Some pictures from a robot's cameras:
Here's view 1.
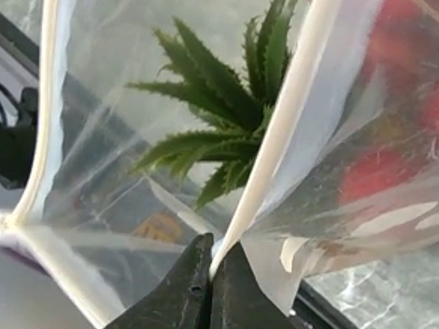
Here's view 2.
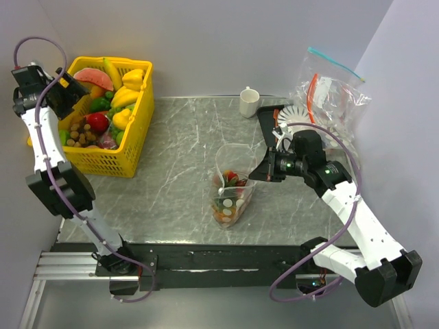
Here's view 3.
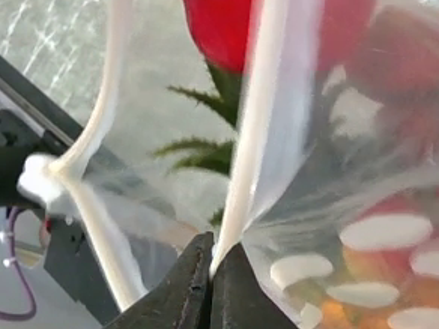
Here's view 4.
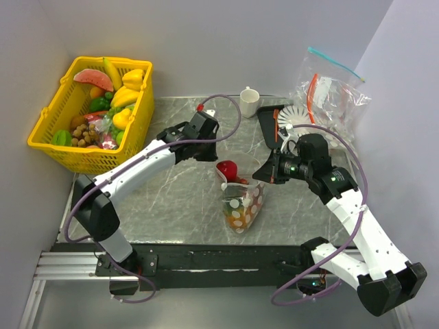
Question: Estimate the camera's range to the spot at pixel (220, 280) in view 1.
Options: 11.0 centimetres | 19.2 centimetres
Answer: 11.0 centimetres

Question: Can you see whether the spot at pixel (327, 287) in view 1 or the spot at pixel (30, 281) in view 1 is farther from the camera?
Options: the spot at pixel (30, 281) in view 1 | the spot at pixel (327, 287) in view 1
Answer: the spot at pixel (30, 281) in view 1

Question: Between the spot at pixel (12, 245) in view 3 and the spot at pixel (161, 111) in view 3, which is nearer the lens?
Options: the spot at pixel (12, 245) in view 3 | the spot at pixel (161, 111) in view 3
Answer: the spot at pixel (161, 111) in view 3

